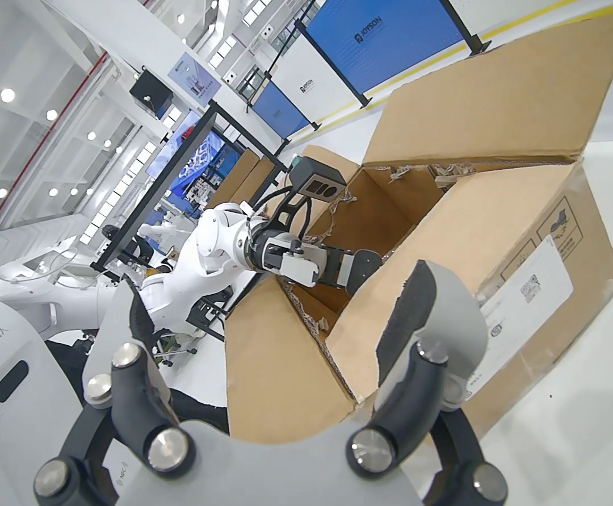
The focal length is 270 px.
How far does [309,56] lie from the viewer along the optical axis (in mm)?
3111

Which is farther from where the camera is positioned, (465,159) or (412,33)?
(412,33)

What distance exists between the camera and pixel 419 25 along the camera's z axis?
2121 mm

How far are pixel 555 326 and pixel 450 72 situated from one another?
0.316 meters

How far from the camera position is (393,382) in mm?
78

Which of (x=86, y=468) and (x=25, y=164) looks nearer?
(x=86, y=468)

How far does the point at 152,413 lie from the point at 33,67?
5749 mm

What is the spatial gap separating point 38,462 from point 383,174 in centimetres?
58.9

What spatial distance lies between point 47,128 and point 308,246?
6080mm

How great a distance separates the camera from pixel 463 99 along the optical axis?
0.320 m

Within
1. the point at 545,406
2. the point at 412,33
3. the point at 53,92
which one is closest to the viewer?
the point at 545,406

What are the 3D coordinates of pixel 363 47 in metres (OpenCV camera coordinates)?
(0.545, -1.952, 2.595)

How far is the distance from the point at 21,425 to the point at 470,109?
2.025ft

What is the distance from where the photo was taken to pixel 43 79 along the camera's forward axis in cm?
358.6

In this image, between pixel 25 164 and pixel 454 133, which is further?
pixel 25 164

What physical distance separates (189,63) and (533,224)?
15.399 ft

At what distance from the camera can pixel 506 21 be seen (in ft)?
5.751

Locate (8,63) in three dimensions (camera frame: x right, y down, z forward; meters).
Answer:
(-3.911, -2.518, 2.967)

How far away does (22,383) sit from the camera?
296mm

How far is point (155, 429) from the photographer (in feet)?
0.197

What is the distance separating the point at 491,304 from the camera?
20.8cm

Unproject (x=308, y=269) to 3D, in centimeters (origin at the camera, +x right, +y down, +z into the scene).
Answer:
(0.0, 1.8, 25.3)

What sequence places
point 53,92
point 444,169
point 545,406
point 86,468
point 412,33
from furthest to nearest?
point 53,92 > point 412,33 > point 444,169 > point 545,406 > point 86,468
